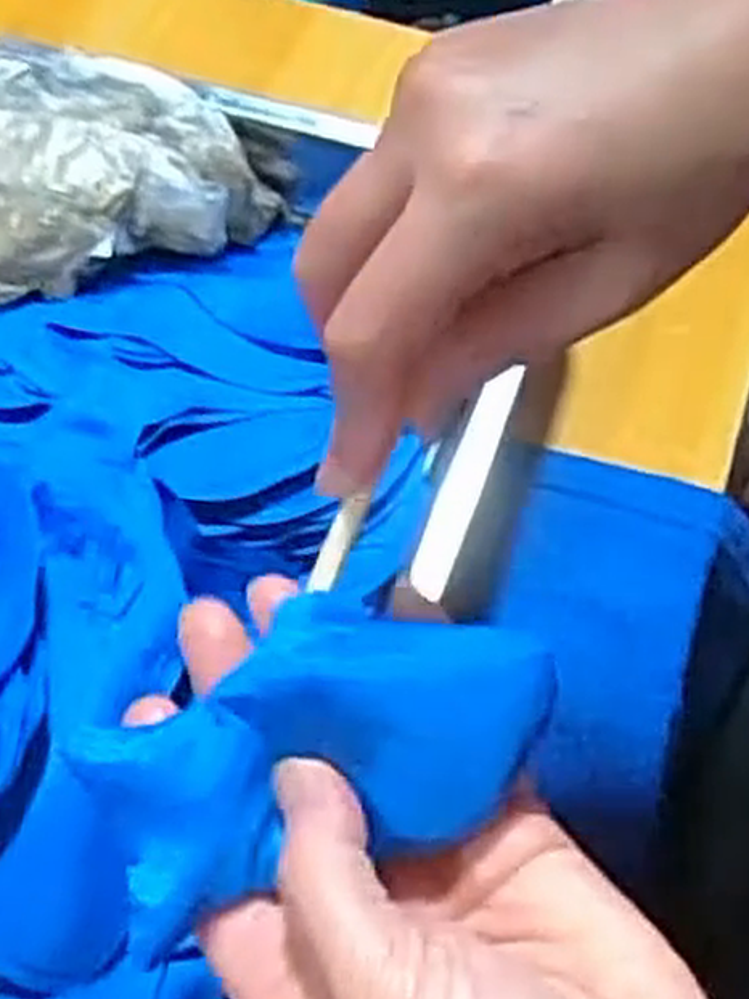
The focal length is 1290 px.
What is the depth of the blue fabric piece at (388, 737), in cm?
26.5
